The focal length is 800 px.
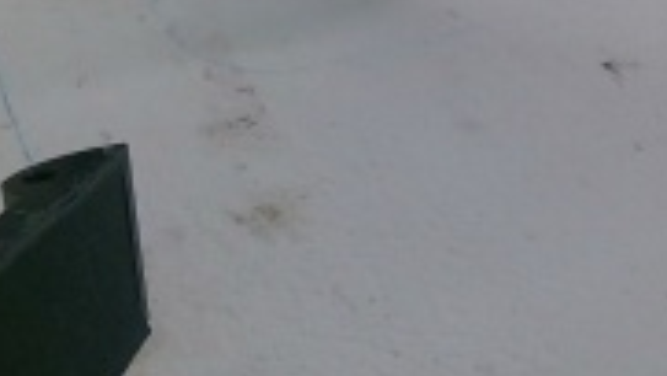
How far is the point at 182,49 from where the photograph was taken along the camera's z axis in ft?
0.829

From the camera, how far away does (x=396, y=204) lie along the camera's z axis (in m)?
0.197

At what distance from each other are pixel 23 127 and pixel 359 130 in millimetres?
89

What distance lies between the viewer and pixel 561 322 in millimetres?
167

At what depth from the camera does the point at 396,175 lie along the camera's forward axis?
205 mm

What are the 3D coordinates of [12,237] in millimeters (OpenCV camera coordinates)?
(-30, 5, 77)

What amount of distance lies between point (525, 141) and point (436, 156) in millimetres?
26

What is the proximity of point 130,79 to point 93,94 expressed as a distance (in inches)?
0.46

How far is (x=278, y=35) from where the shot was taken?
26.1 centimetres

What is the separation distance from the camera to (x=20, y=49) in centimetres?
25.1

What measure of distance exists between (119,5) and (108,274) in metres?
0.202

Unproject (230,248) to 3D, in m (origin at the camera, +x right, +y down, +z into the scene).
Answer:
(-0.023, 0.014, 0.184)

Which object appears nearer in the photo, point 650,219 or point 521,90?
point 650,219

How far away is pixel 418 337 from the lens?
164mm

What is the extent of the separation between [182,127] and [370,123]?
51 mm

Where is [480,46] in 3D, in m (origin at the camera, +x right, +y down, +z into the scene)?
(0.049, -0.047, 0.259)

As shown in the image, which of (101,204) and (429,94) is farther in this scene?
(429,94)

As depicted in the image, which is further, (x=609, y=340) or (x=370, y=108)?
(x=370, y=108)

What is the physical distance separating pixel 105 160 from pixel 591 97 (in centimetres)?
17.8

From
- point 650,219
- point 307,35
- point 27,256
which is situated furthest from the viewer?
point 307,35

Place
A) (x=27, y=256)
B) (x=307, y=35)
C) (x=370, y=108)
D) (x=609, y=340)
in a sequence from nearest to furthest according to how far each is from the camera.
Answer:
(x=27, y=256) → (x=609, y=340) → (x=370, y=108) → (x=307, y=35)

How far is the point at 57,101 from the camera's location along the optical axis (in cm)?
22.9

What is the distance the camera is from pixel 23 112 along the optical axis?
22.5 centimetres
